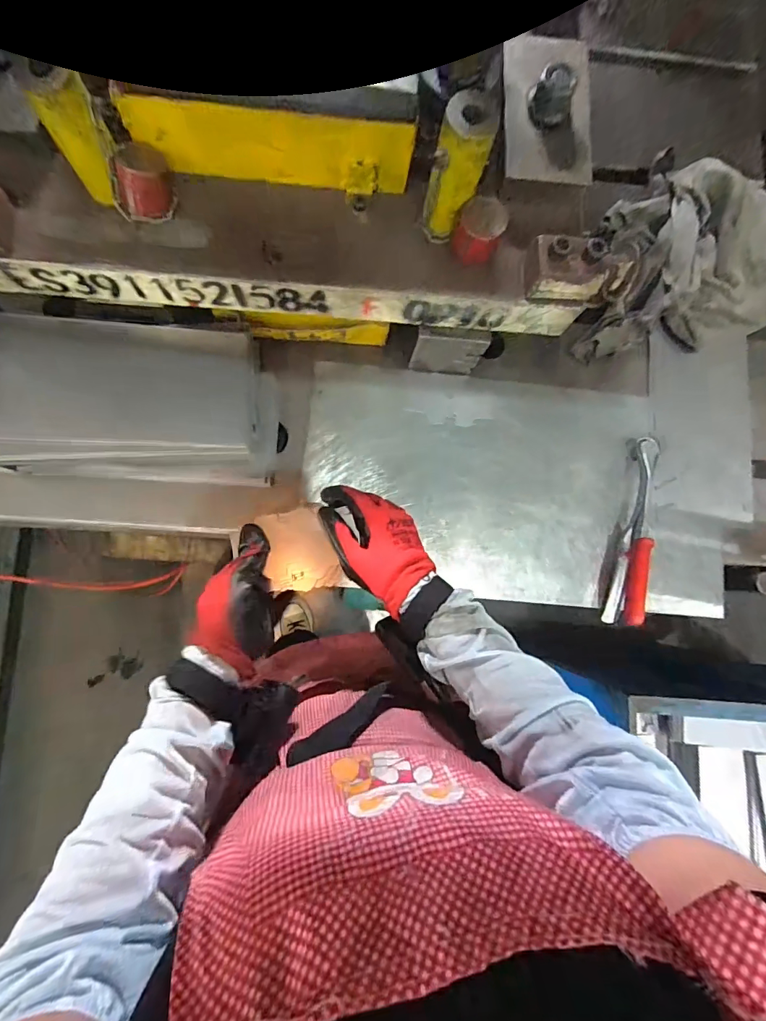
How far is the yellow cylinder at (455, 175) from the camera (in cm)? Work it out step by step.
Opposite edges: (478, 89), (442, 241)
Real size ≈ 12.7 cm
Size in the image = √((478 − 442)² + (241 − 89)²) = 156 px
Focal length ≈ 440 px
Distance from the camera = focal length × real size ÷ size in the image = 440 × 12.7 ÷ 156 = 35.8 cm
